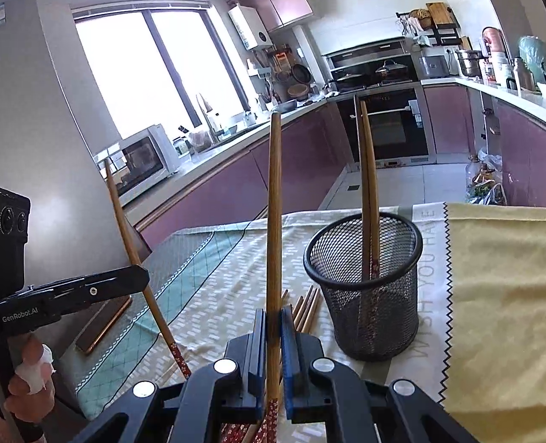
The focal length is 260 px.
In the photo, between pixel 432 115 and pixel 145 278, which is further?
pixel 432 115

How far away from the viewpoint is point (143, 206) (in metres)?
0.812

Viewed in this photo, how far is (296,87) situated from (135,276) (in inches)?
114.62

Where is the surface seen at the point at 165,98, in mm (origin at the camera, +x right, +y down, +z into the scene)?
(-772, -920, 1641)

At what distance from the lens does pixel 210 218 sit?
1.046m

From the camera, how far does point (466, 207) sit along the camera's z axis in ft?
0.955

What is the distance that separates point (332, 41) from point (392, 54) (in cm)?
65.0

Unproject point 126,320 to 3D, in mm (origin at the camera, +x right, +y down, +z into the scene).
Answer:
(-259, 167, 381)

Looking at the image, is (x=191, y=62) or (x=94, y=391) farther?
(x=191, y=62)

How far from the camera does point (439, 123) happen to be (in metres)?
1.821

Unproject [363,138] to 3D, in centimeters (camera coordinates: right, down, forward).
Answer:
(7.7, -7.3, 20.9)

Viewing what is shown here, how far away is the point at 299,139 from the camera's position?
1.787 metres

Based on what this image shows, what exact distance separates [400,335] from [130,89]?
74.44 inches

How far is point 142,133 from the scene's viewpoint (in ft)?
3.158

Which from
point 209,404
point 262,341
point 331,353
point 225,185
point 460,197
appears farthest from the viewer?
point 460,197

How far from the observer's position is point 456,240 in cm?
26.0

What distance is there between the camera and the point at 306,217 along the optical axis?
438 millimetres

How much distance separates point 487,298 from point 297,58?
3.067m

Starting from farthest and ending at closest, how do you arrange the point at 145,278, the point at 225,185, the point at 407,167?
the point at 407,167
the point at 225,185
the point at 145,278

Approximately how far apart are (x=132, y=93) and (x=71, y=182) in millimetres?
1232

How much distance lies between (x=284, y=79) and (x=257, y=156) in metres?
1.768

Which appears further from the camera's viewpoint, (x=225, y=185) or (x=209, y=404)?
(x=225, y=185)

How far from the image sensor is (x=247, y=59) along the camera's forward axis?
7.221ft
